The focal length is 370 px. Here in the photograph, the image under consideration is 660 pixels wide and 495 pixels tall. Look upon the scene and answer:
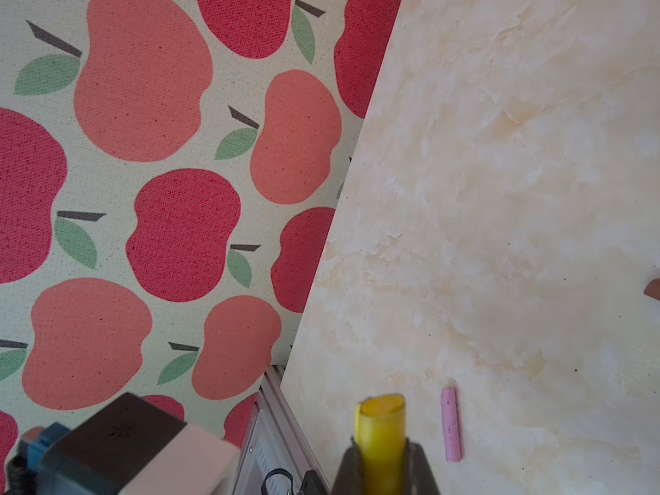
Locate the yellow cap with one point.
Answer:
[383,479]

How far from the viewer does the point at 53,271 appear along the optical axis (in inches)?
20.01

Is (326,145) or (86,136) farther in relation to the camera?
(326,145)

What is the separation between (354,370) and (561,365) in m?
0.265

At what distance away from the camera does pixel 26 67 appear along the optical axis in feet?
1.449

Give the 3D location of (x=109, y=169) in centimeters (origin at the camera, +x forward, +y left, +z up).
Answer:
(49.9, 26.6, 9.0)

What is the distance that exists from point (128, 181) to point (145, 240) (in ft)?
0.246

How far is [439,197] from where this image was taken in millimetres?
388

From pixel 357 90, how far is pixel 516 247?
40.5 centimetres

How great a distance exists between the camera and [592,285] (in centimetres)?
24.1

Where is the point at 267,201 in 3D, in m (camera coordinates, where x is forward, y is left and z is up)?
(0.595, 0.092, 0.068)

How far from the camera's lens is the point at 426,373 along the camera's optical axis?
1.181 ft

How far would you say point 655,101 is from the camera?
22.6 cm

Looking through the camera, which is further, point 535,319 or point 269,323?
point 269,323

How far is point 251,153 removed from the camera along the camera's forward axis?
0.563m

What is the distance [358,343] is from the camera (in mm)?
468

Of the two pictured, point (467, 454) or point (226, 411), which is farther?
point (226, 411)

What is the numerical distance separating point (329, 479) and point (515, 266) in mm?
353
